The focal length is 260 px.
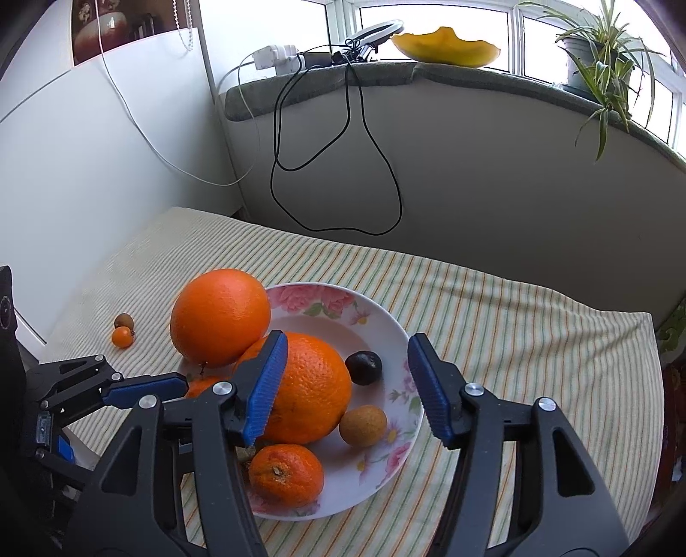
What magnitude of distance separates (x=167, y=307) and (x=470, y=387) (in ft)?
0.997

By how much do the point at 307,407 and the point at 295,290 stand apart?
109mm

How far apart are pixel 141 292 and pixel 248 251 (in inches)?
6.62

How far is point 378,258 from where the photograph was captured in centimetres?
27.0

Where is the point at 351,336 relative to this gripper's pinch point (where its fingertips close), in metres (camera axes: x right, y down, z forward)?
(0.004, 0.011, 0.061)

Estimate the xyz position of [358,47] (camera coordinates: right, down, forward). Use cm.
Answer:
(3.0, -51.7, 44.5)

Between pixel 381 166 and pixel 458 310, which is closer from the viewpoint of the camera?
pixel 458 310

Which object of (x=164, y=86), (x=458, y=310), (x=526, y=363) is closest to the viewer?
(x=526, y=363)

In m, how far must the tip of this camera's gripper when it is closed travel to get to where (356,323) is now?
0.063

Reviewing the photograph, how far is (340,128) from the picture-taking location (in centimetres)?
39.9

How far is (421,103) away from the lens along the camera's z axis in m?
0.316

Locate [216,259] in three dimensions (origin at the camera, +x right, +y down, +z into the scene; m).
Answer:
(-0.159, -0.015, 0.300)

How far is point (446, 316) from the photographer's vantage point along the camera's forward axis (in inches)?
8.24

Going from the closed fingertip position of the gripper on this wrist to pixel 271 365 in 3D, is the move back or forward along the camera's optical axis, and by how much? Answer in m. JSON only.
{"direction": "back", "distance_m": 0.036}

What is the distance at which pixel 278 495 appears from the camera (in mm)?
88

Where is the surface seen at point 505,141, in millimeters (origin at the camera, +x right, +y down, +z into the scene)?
(229, -186, 294)

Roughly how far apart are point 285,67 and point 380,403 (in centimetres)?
55.9

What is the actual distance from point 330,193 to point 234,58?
1.423ft

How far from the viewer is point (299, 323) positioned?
20.5 cm

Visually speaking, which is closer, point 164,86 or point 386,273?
point 386,273

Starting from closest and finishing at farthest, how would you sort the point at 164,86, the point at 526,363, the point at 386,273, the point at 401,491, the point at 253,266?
the point at 401,491 < the point at 526,363 < the point at 386,273 < the point at 253,266 < the point at 164,86

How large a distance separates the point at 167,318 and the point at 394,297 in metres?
0.240

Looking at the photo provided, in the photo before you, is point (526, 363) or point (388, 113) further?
point (388, 113)

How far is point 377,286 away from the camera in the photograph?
0.802 ft

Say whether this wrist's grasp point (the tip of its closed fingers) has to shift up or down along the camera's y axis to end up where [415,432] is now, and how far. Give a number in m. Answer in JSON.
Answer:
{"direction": "down", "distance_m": 0.050}

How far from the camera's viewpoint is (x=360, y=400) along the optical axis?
15.7 centimetres

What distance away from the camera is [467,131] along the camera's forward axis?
0.314 m
